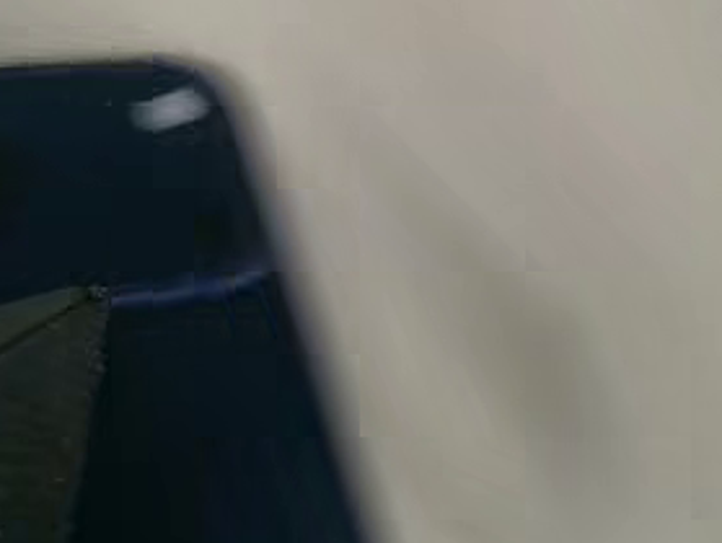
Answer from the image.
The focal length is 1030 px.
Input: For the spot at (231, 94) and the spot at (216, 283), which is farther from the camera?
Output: the spot at (231, 94)
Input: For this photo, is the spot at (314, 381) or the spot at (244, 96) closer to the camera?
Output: the spot at (314, 381)
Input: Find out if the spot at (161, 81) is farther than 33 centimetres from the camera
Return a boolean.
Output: false
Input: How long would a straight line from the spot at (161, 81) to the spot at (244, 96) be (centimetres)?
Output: ~1.6 centimetres
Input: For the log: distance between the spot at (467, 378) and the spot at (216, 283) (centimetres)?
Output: ~4.2 centimetres
